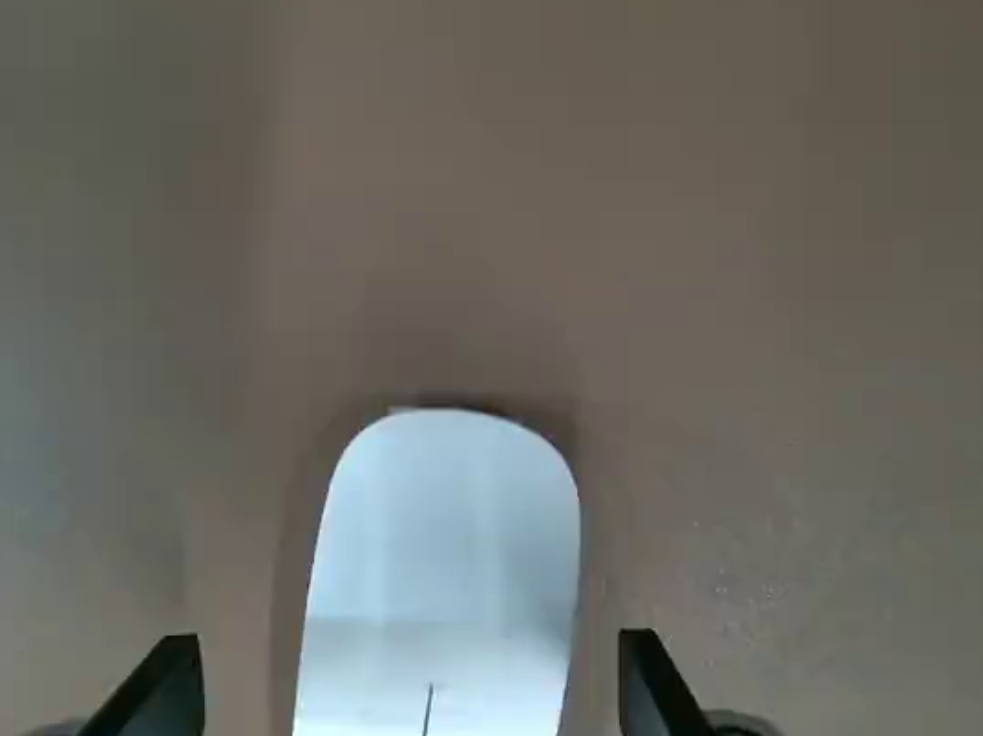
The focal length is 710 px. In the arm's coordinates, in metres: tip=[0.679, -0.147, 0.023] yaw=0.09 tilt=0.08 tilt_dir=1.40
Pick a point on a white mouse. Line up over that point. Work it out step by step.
White mouse: at (437, 607)
Spot straight below the gripper: (416, 637)
Error right in the image ~ 0.005 m
Error up in the image ~ 0.007 m
Image right, in the arm's axes = (cos(yaw), sin(yaw)) = (cos(0.09), sin(0.09)) = (0.996, 0.090)
Image up, in the arm's axes = (-sin(yaw), cos(yaw)) = (-0.090, 0.996)
Move = error right * image right + error up * image up = 0.005 * (0.996, 0.090) + 0.007 * (-0.090, 0.996) = (0.004, 0.007) m
Target = tip + move = (0.679, -0.147) + (0.004, 0.007) = (0.683, -0.140) m
Distance to move = sqrt(0.004**2 + 0.007**2) = 0.008 m
Lined up before the move (within 0.02 m)? 0.008 < 0.02, so yes
